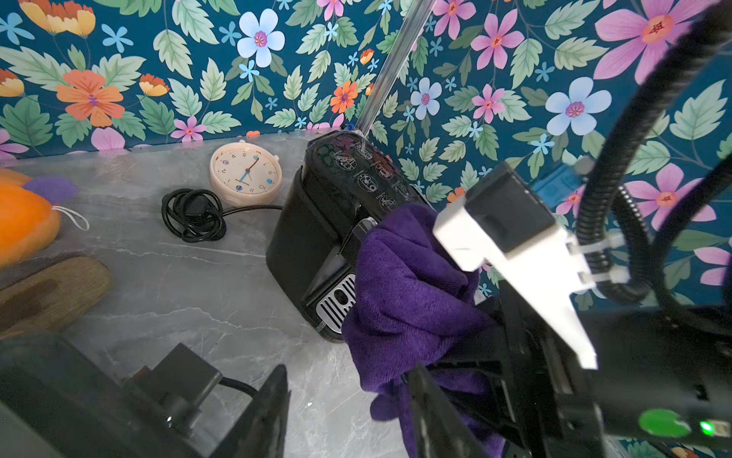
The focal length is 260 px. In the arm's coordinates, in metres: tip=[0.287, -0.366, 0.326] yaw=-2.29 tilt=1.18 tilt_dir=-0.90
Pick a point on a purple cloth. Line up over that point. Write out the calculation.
Purple cloth: pixel (415, 313)
Spot straight below the gripper: (253, 426)
Error right in the picture: about 0.057 m
Error up in the picture: about 0.043 m
Picture right, in the arm's axes = (cos(yaw), sin(yaw)) = (cos(-2.29), sin(-2.29)) = (-0.659, -0.752)
Picture up, in the arm's axes = (-sin(yaw), cos(yaw)) = (0.752, -0.659)
Move = error right * picture right + error up * picture up = 0.057 * (-0.659, -0.752) + 0.043 * (0.752, -0.659) = (-0.005, -0.071) m
New position = tip + move = (0.287, -0.366) + (-0.005, -0.071) = (0.282, -0.437) m
Length of the move = sqrt((-0.005)^2 + (-0.071)^2) = 0.071 m
Already lined up (within 0.02 m)? 0.071 >= 0.02, so no
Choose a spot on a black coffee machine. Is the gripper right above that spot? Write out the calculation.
Black coffee machine: pixel (349, 186)
Spot straight below the gripper: (253, 426)
Error right in the picture: about 0.024 m
Error up in the picture: about 0.176 m
Picture right, in the arm's axes = (cos(yaw), sin(yaw)) = (cos(-2.29), sin(-2.29)) = (-0.659, -0.752)
Picture up, in the arm's axes = (-sin(yaw), cos(yaw)) = (0.752, -0.659)
Move = error right * picture right + error up * picture up = 0.024 * (-0.659, -0.752) + 0.176 * (0.752, -0.659) = (0.117, -0.134) m
New position = tip + move = (0.287, -0.366) + (0.117, -0.134) = (0.404, -0.500) m
Length of the move = sqrt(0.117^2 + (-0.134)^2) = 0.178 m
Lined up (within 0.02 m)? 0.178 >= 0.02, so no
